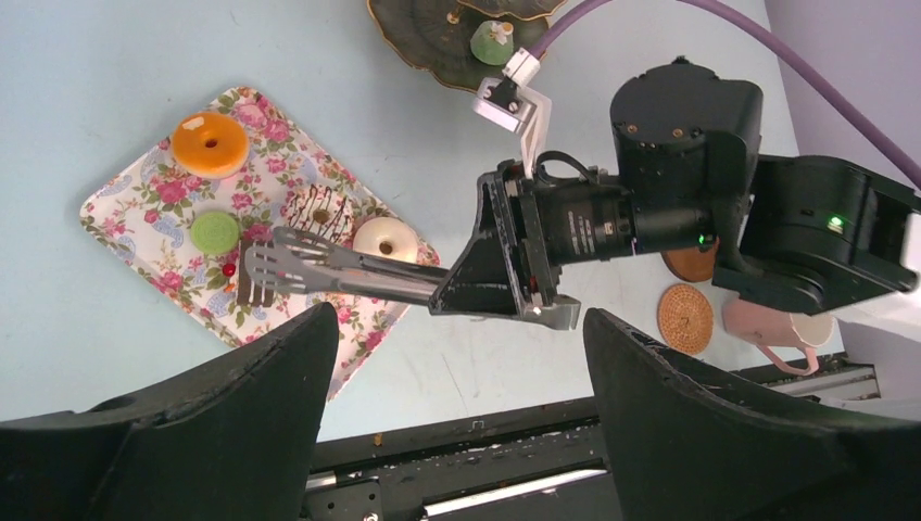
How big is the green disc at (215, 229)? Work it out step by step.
Physical size: about 4.3 cm
Edge pixels: (215, 212), (215, 254)
Size in the image = 254 - 212 = 42 px
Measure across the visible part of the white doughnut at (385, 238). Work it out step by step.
Physical size: about 6.6 cm
Edge pixels: (357, 231), (418, 243)
Size in the image = sqrt((418 - 357)^2 + (243 - 231)^2) = 62 px
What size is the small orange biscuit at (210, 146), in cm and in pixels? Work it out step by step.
Physical size: about 6.7 cm
Edge pixels: (210, 113), (210, 178)
Size in the image = 178 - 113 = 65 px
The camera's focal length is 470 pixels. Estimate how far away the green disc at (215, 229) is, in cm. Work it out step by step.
Depth = focal length * physical size / size in the image = 470 * 4.3 / 42 = 48.1 cm
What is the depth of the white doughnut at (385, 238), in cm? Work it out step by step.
Depth = focal length * physical size / size in the image = 470 * 6.6 / 62 = 50.0 cm
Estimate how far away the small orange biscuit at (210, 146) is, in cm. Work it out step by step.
Depth = focal length * physical size / size in the image = 470 * 6.7 / 65 = 48.4 cm
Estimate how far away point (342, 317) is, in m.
0.498
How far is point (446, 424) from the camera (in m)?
0.521
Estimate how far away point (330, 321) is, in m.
0.143
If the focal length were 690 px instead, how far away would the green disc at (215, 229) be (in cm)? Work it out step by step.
Depth = focal length * physical size / size in the image = 690 * 4.3 / 42 = 70.6 cm
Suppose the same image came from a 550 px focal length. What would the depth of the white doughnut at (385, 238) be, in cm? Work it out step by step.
Depth = focal length * physical size / size in the image = 550 * 6.6 / 62 = 58.5 cm
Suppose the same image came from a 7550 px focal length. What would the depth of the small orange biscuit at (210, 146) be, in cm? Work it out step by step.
Depth = focal length * physical size / size in the image = 7550 * 6.7 / 65 = 778.2 cm
